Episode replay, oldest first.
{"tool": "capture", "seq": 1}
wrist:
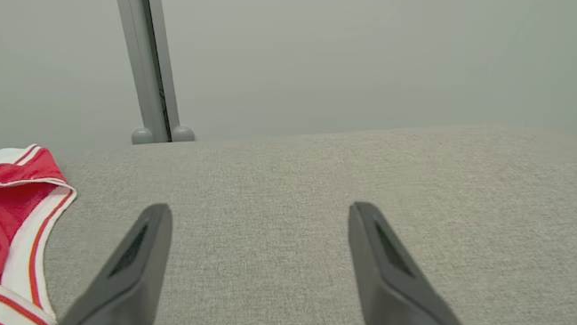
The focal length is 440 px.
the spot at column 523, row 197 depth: 0.34 m
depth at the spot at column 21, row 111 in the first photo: 0.72 m
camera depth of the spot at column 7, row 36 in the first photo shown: 0.66 m
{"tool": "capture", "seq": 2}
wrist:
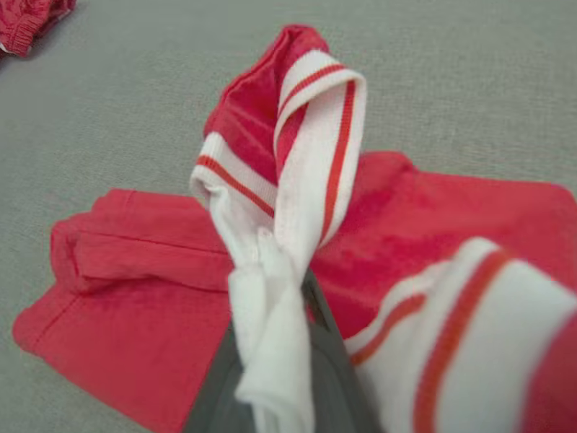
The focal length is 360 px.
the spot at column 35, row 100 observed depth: 0.33 m
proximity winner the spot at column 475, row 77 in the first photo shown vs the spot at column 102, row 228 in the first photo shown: the spot at column 102, row 228 in the first photo shown
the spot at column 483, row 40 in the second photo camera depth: 0.27 m
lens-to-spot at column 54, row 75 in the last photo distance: 0.35 m
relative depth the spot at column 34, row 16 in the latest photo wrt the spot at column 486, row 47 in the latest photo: 0.12 m
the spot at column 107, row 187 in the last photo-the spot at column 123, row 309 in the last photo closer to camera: the spot at column 123, row 309 in the last photo
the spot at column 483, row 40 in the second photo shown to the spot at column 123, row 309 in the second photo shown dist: 0.30 m
